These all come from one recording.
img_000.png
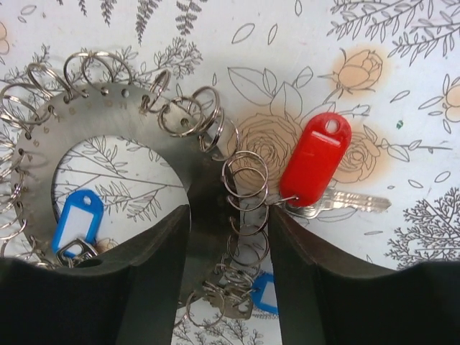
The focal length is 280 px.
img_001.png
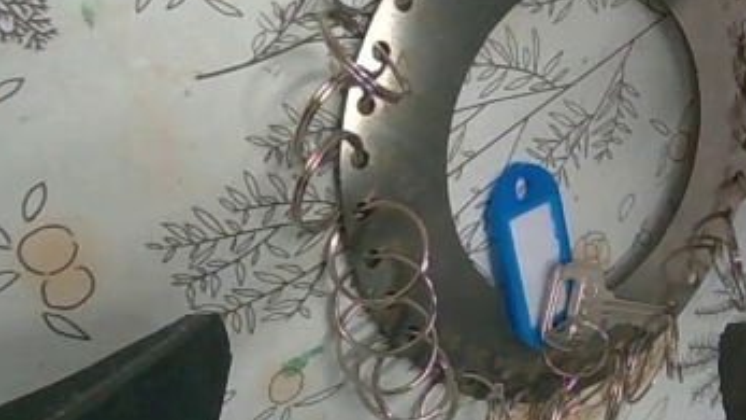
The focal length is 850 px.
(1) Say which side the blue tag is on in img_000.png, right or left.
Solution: left
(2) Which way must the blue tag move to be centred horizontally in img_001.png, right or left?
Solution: left
